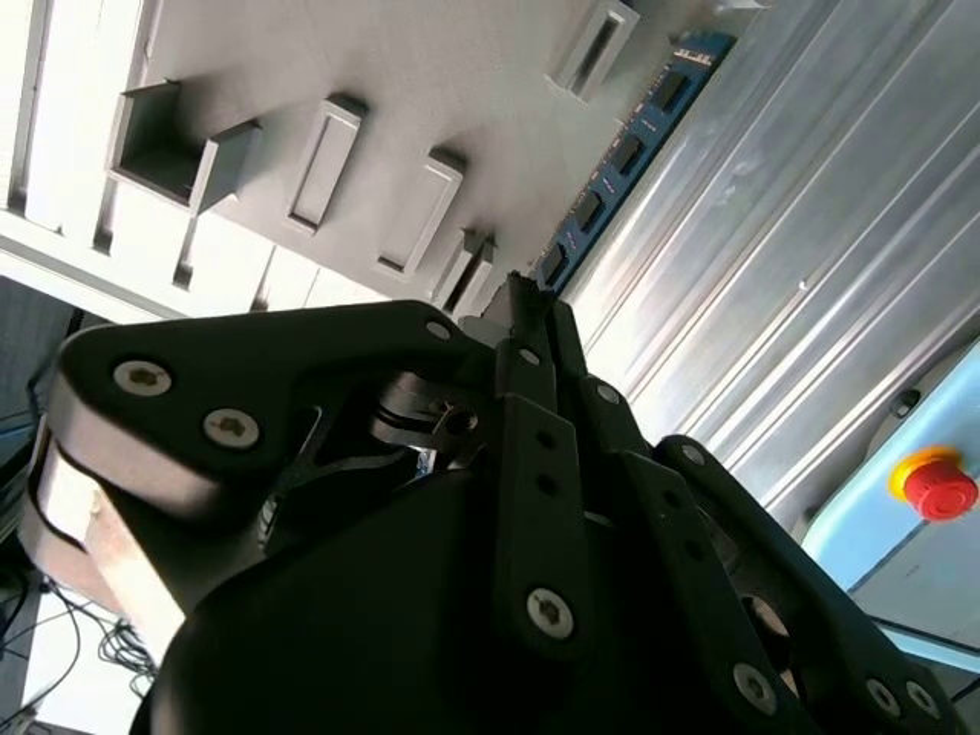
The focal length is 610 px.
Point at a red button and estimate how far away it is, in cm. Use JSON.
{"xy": [940, 490], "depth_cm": 29.0}
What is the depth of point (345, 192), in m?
0.272
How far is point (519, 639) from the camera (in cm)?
6.2
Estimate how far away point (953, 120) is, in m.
0.260
